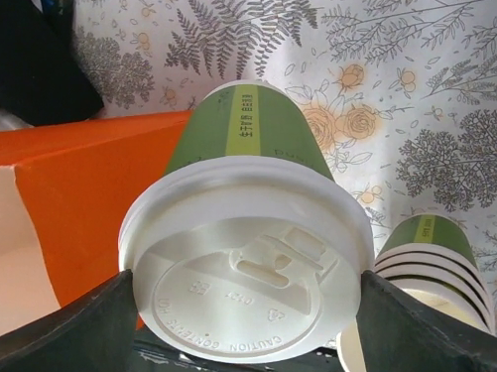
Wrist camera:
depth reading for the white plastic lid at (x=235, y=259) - 131 millimeters
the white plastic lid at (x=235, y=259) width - 81 millimeters
